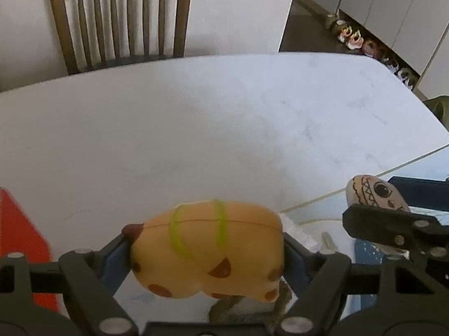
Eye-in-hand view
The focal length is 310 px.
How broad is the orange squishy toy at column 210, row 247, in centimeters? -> 4.2 centimeters
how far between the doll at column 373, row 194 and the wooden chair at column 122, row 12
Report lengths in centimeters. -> 100.3 centimeters
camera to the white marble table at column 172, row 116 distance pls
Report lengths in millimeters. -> 405 millimeters
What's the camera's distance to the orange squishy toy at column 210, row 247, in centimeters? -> 12.1 centimeters
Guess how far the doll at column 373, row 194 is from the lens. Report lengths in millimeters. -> 149 millimeters
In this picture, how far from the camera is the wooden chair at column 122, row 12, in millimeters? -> 914 millimeters
